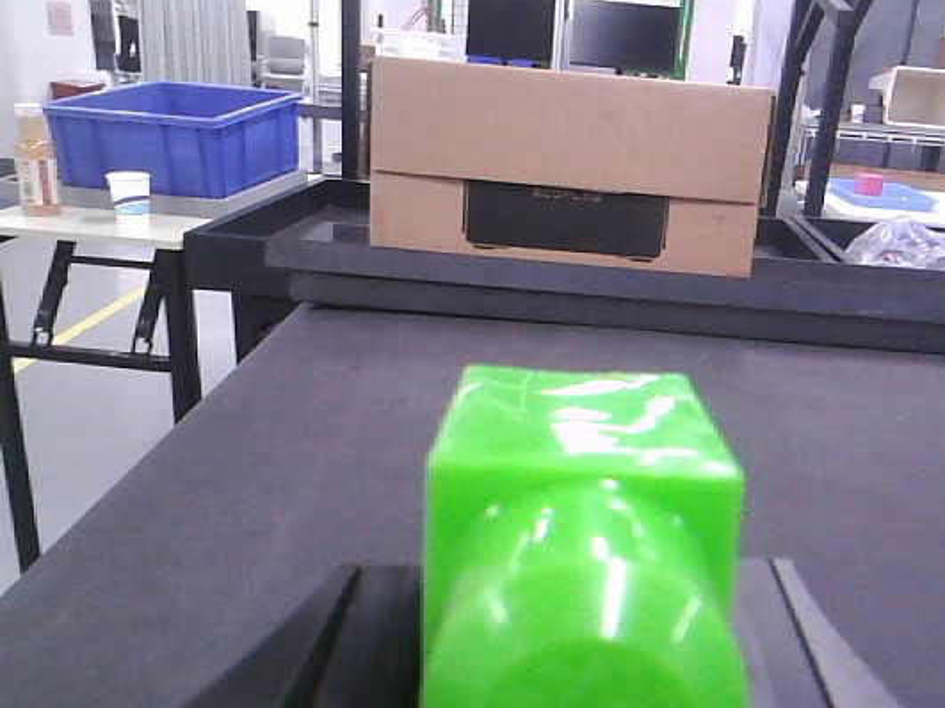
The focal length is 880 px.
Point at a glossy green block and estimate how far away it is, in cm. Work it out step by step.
Location: (579, 498)
Edge pixels: (422, 601), (732, 601)
Apparent span = 732 - 422 = 310 px
Physical span ≈ 3.1 cm
Depth = focal length · physical span / apparent span = 880 · 3.1 / 310 = 8.8 cm
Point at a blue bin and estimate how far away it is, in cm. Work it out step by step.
Location: (169, 132)
Edge pixels: (49, 136), (298, 143)
Apparent span = √((298 - 49)² + (143 - 136)²) = 249 px
Physical span ≈ 44.8 cm
Depth = focal length · physical span / apparent span = 880 · 44.8 / 249 = 158.3 cm
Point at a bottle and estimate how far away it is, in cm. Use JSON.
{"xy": [31, 157], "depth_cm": 143.0}
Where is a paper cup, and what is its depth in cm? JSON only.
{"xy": [125, 191], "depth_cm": 142.6}
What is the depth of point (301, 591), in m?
0.528
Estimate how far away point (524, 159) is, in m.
0.989
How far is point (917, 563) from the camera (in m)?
0.610
